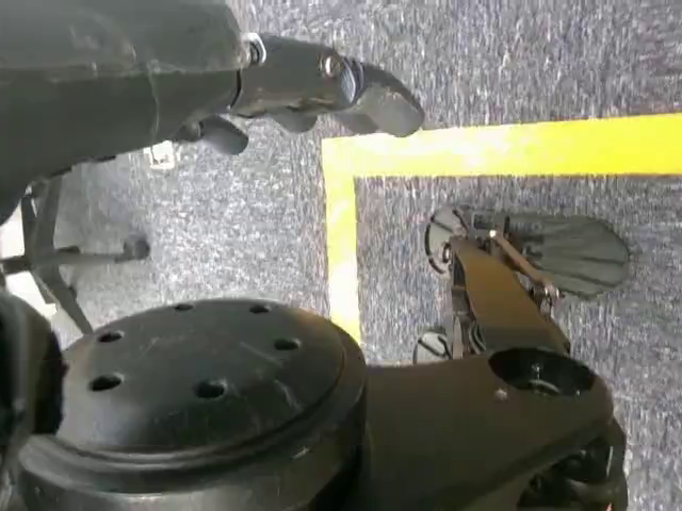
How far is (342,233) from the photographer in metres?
0.945

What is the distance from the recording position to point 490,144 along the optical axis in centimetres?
74.9

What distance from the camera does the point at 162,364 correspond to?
0.164 metres

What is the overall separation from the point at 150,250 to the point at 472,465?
127.0cm

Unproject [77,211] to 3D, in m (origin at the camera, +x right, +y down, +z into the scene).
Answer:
(-0.870, -0.146, 1.458)

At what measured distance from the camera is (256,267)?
1106 mm

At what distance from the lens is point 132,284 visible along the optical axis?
137.6cm

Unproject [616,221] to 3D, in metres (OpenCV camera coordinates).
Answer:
(0.388, -0.047, 0.683)

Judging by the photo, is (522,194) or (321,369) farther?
(522,194)

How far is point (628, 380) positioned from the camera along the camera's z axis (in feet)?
2.317

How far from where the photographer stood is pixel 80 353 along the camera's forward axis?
172mm

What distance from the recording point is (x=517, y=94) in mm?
718

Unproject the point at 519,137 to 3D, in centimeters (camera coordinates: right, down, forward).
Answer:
(27.0, -18.0, 72.7)

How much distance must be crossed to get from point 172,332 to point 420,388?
0.443 feet

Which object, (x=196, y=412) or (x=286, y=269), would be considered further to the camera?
(x=286, y=269)

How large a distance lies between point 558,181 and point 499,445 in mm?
590

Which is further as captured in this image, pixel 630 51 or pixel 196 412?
pixel 630 51

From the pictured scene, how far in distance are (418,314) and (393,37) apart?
1.609 feet

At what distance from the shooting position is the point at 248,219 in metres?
1.092

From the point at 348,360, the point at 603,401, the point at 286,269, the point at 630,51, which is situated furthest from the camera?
the point at 286,269

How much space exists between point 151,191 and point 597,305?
109.7cm

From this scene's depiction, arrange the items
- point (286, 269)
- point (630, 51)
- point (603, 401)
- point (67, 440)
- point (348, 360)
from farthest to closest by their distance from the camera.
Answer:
point (286, 269)
point (630, 51)
point (603, 401)
point (348, 360)
point (67, 440)

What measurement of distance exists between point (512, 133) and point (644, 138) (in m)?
0.169
